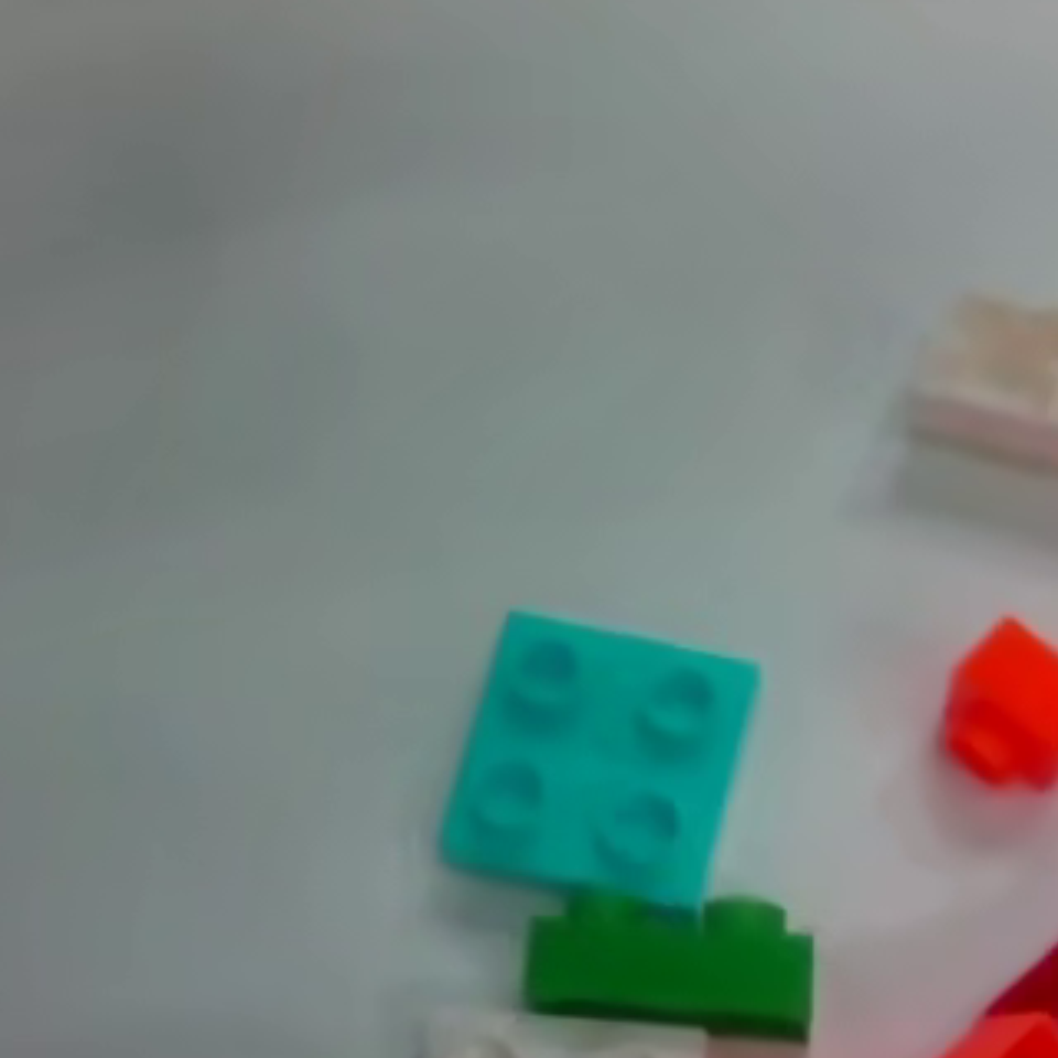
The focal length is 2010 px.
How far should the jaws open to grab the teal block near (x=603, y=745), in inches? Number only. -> 1.2
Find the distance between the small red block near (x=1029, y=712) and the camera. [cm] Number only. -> 22.0
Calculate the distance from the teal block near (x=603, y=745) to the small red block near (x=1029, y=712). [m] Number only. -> 0.047
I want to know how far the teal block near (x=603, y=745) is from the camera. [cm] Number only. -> 23.1
